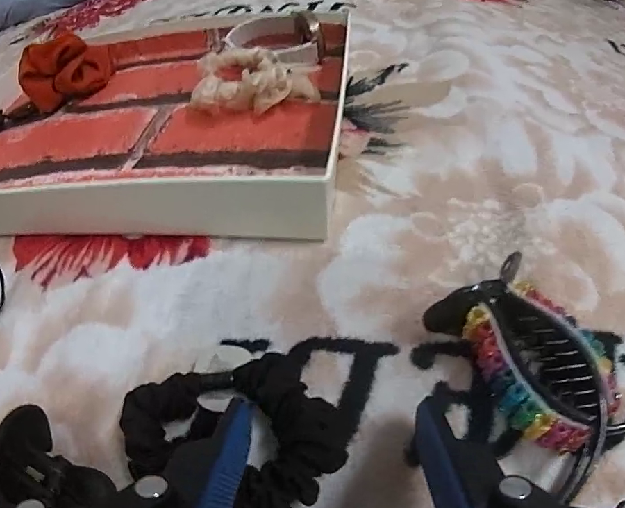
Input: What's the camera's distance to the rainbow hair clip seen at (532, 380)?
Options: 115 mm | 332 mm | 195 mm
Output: 115 mm
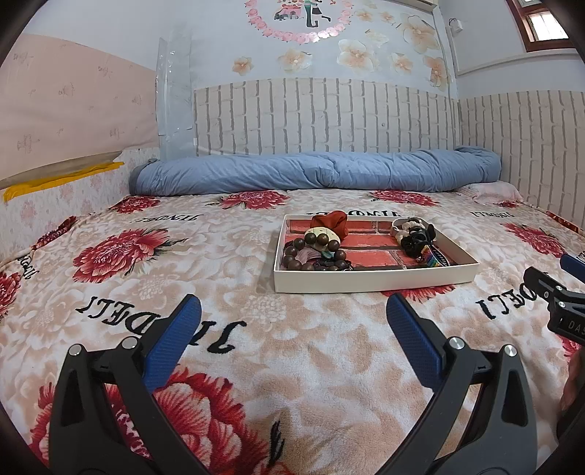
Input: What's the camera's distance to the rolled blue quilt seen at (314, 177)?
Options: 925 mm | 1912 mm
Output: 925 mm
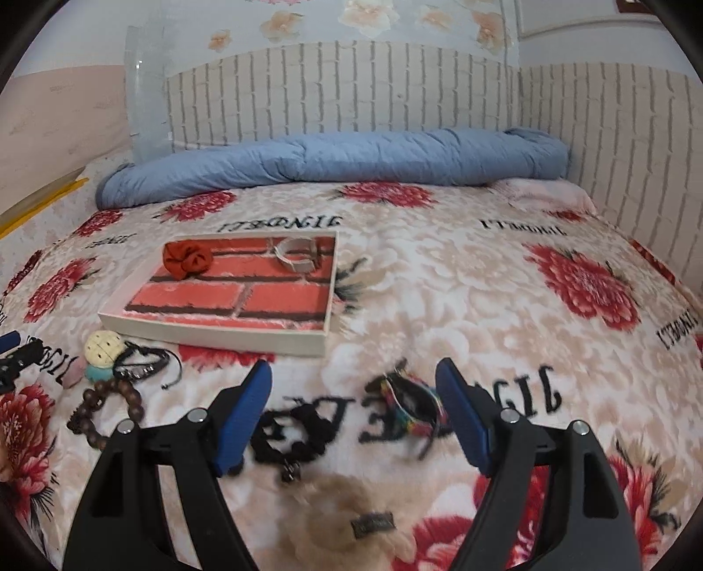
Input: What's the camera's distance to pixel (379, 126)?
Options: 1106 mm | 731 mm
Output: 1106 mm
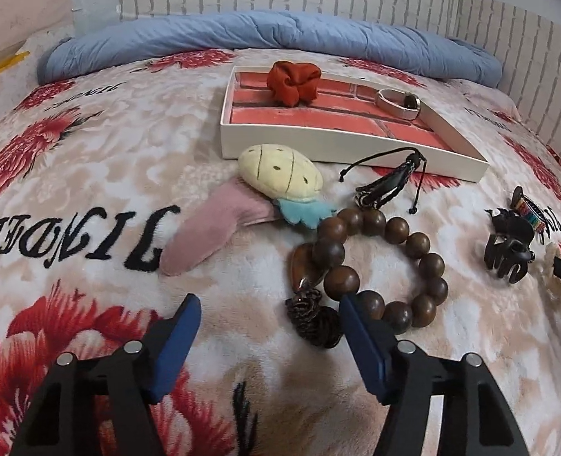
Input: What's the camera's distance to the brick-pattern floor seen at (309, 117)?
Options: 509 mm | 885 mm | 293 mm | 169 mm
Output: 293 mm
